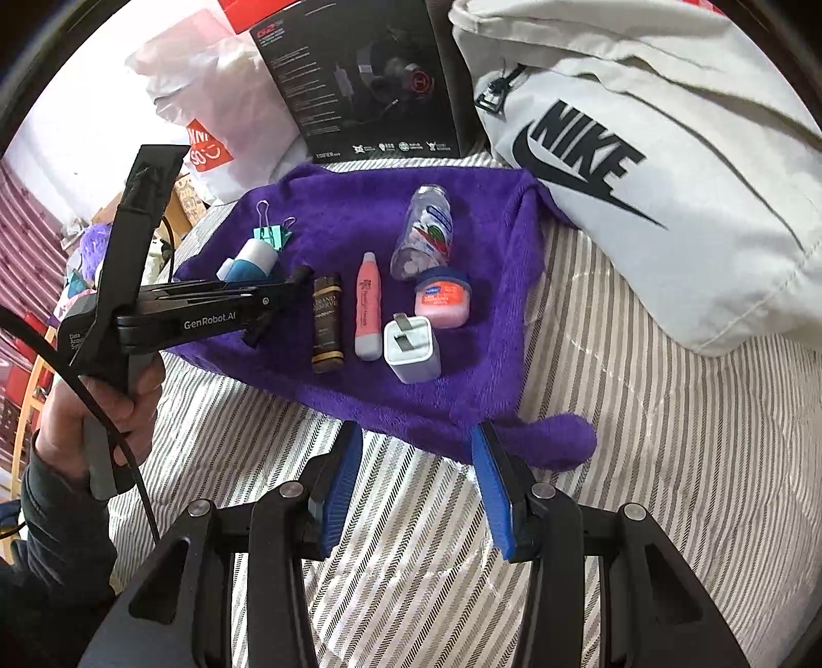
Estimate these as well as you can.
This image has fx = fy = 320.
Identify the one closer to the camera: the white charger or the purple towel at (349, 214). It looks like the white charger is nearer.
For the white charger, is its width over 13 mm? Yep
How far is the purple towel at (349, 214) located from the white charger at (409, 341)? Approximately 180 mm.
